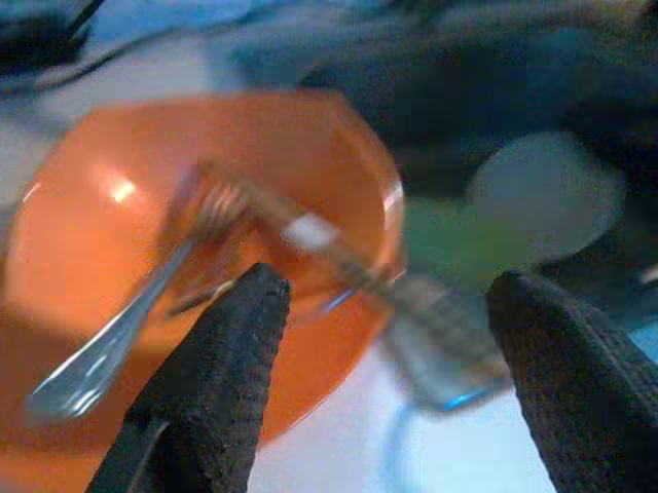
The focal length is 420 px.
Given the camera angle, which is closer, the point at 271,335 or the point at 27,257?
the point at 271,335

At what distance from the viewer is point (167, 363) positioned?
0.216ft

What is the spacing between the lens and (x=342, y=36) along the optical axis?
0.476 meters

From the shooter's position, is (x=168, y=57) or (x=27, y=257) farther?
(x=168, y=57)

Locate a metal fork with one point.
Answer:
(133,318)

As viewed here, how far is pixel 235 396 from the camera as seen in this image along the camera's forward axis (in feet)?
0.216

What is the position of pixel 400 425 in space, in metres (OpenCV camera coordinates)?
(0.032, 0.081, 0.189)

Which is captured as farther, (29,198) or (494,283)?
(29,198)

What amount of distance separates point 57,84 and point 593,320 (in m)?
0.446

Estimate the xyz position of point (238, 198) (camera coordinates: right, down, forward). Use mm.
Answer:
(-53, -28, 235)

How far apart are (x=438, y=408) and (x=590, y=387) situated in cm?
14.1

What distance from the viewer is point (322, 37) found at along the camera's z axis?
18.39 inches

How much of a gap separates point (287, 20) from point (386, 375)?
0.425 metres

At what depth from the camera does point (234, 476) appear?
0.219ft

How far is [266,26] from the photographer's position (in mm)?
455

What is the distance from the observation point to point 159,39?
42.4 centimetres

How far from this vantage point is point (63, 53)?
1.289ft
